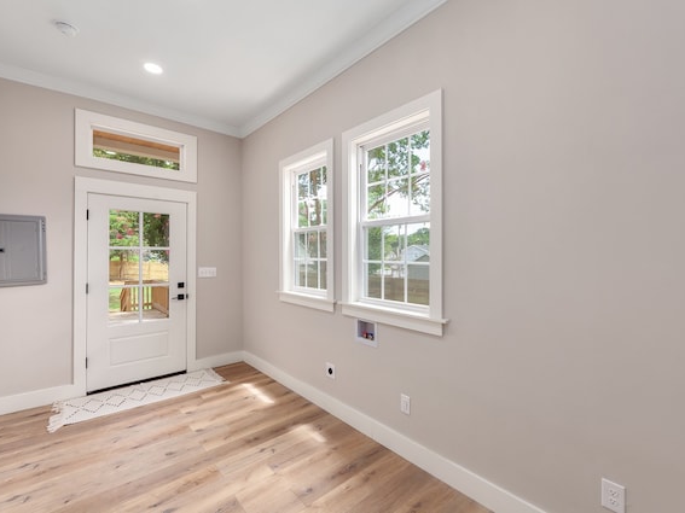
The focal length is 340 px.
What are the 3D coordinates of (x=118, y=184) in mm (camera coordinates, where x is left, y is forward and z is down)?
(2208, 3388, -718)

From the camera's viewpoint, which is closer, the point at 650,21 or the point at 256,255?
the point at 650,21

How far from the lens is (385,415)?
2.34 meters

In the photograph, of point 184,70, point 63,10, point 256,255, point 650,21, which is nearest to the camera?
point 650,21

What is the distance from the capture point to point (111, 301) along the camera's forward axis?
11.1 ft

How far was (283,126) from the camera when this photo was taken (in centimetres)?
343

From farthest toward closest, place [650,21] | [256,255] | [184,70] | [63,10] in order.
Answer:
[256,255]
[184,70]
[63,10]
[650,21]

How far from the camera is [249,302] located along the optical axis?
161 inches

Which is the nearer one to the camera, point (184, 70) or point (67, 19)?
point (67, 19)

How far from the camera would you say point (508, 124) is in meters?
1.68

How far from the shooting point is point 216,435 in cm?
252

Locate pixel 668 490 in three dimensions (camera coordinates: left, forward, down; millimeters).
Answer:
(-1221, 1221, 876)

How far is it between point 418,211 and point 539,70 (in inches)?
38.5

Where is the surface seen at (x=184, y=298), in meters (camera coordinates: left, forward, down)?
(1.75, 3.78, 0.47)

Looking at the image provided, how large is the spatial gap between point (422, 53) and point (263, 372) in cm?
336

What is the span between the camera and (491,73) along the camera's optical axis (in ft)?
5.72

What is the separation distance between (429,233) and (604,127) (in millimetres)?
987

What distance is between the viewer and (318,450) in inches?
90.1

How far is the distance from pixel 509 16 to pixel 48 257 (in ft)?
12.8

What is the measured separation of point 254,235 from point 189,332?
1301 mm

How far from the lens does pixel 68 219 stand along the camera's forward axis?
3148 millimetres

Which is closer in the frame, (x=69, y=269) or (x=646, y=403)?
(x=646, y=403)

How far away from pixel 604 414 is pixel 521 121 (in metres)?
1.37
